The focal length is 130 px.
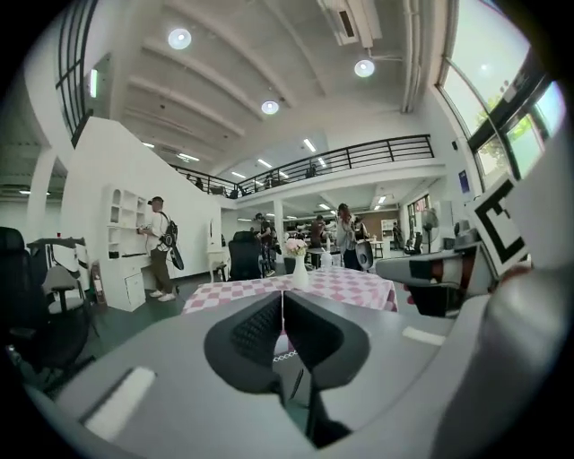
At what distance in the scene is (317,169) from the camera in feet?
13.204

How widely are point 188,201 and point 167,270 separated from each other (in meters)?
1.660

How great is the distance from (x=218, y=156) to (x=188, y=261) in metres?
5.342

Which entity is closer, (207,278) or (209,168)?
(207,278)

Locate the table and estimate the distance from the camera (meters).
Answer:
[332, 288], 0.724 meters

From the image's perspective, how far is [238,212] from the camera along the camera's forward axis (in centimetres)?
584.5

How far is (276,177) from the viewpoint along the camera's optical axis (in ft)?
15.840

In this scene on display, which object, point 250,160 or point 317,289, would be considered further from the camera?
point 250,160

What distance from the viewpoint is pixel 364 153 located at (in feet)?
10.124

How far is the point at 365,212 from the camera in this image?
5.693 meters

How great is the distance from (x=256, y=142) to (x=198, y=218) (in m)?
3.907

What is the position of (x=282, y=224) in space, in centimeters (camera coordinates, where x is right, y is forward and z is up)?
(3.7, 464.2, 12.0)

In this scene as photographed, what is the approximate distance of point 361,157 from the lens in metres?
3.132

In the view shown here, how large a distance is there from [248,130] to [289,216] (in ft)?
13.485

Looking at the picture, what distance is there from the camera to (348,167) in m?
3.391

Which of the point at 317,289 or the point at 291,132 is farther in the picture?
the point at 291,132

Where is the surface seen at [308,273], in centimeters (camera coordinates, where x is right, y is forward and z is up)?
(22.6, 103.9, -37.1)

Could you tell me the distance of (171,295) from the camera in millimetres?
1753
